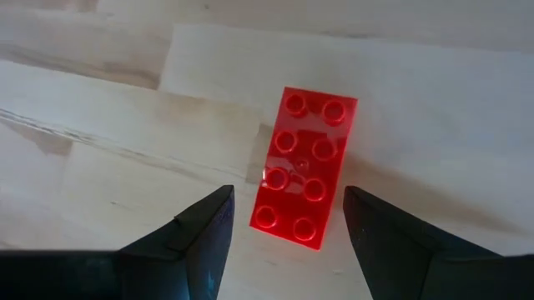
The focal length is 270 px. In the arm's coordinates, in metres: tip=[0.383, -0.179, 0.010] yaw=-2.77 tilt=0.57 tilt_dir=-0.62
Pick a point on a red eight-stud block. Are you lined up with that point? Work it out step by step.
Red eight-stud block: at (304, 167)
Where the gripper would land: (293, 199)
Gap right in the picture ≈ 0.005 m
Gap up in the picture ≈ 0.013 m
Picture right, in the arm's axes = (cos(yaw), sin(yaw)) = (cos(-2.77), sin(-2.77)) = (-0.932, -0.363)
Picture up, in the arm's axes = (-sin(yaw), cos(yaw)) = (0.363, -0.932)
Move = gap right · picture right + gap up · picture up = 0.005 · (-0.932, -0.363) + 0.013 · (0.363, -0.932) = (0.000, -0.014) m
Target = tip + move = (0.383, -0.179) + (0.000, -0.014) = (0.383, -0.193) m
Distance to move = √(0.000² + (-0.014)²) = 0.014 m
Lined up (within 0.02 m)? 0.014 < 0.02, so yes
